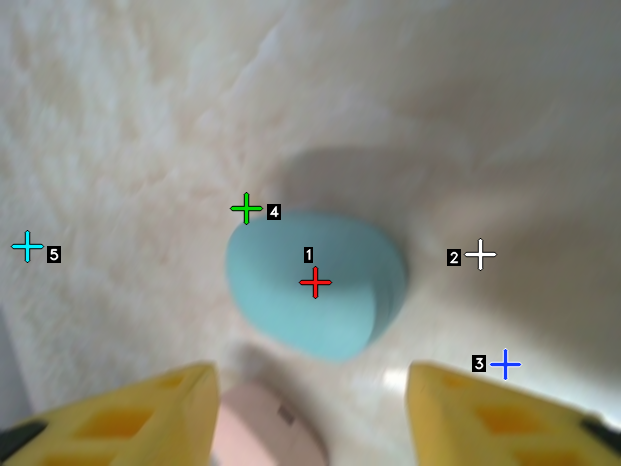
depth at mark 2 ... 102 mm
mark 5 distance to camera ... 379 mm
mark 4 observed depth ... 156 mm
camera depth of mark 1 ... 108 mm
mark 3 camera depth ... 104 mm
